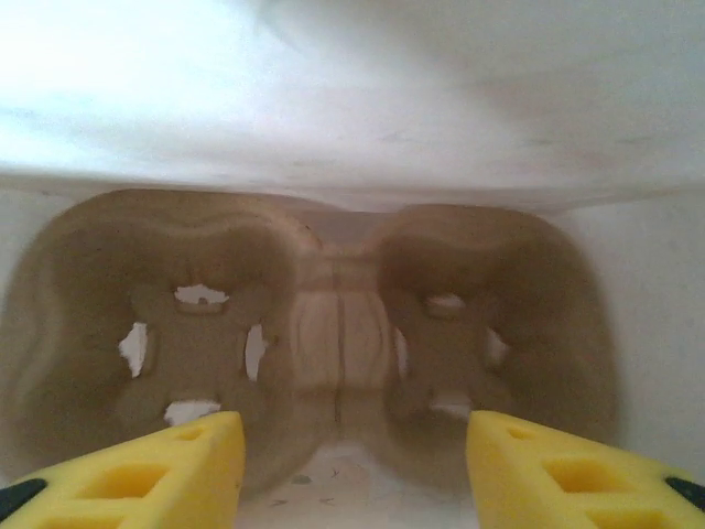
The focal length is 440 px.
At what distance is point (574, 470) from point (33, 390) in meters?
0.095

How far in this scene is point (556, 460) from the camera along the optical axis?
0.070 metres

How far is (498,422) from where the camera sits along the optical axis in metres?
0.082

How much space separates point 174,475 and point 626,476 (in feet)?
0.225

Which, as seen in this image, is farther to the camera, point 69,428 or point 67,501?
point 69,428

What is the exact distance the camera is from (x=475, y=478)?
8.8 cm

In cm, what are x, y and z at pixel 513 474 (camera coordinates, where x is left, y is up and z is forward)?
(-2.6, -3.3, 6.8)

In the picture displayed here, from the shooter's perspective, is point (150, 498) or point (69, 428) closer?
point (150, 498)

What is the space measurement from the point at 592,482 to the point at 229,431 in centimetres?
6.5

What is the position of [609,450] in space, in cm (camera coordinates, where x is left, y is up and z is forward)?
(-4.3, -3.0, 7.2)

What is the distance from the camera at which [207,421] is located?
84 mm

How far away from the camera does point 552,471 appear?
0.070 m

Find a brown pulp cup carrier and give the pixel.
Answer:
(332, 320)

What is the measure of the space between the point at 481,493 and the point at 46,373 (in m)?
0.086

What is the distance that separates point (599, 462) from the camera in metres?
0.070

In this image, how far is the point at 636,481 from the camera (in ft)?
0.207

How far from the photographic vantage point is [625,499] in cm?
5.9
